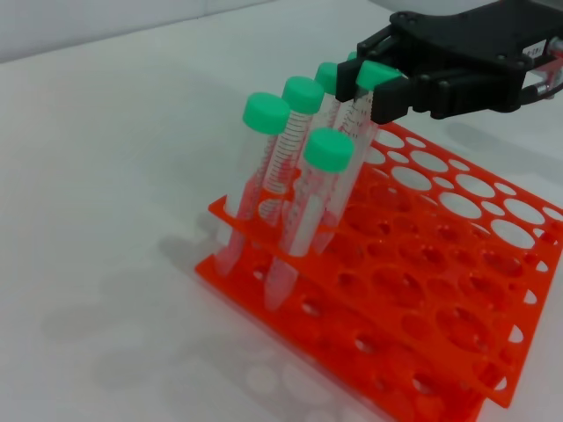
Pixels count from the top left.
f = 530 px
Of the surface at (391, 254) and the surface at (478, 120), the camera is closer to the surface at (391, 254).
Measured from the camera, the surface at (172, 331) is 0.28 m away.
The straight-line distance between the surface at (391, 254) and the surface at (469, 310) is 0.05 m.
